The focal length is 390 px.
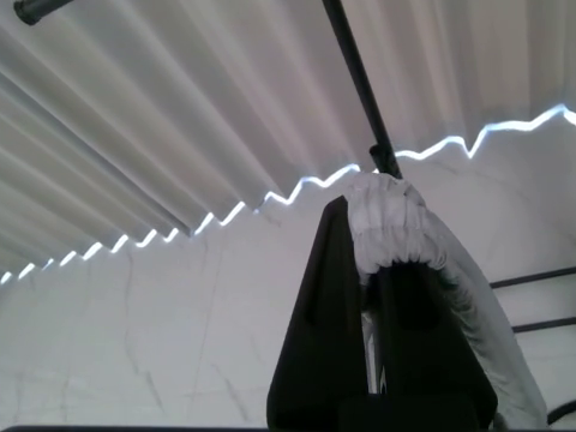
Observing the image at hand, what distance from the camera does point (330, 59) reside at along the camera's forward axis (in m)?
1.27

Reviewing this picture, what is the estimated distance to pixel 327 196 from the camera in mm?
1644

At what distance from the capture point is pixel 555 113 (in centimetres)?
135.2

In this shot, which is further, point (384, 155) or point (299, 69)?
point (299, 69)

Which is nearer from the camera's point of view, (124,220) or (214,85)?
(214,85)

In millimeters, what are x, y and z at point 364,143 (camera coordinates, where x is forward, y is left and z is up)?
(1527, -305, 288)

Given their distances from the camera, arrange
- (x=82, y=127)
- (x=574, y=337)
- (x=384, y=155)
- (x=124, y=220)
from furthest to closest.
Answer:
(x=124, y=220)
(x=82, y=127)
(x=574, y=337)
(x=384, y=155)

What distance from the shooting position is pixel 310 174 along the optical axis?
5.629 ft

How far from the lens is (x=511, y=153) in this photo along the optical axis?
135.8 cm

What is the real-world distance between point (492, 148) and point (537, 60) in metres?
0.33

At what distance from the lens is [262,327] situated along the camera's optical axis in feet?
4.79

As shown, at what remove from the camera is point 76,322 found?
1.97 m

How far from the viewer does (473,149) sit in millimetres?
1450

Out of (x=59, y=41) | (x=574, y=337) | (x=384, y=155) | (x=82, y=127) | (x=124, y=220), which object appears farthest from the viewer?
(x=124, y=220)

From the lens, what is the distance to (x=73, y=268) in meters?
2.23

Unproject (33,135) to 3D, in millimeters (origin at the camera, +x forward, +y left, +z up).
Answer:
(1559, 964, 309)

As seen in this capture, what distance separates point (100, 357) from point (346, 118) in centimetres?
146.1

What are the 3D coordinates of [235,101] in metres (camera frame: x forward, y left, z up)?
(1.411, 0.182, 0.410)

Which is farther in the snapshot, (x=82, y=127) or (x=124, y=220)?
(x=124, y=220)

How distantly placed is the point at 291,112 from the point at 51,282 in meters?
1.72

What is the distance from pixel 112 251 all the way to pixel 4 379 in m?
0.76

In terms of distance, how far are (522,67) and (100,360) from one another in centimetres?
201.2

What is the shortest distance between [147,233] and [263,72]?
3.743ft
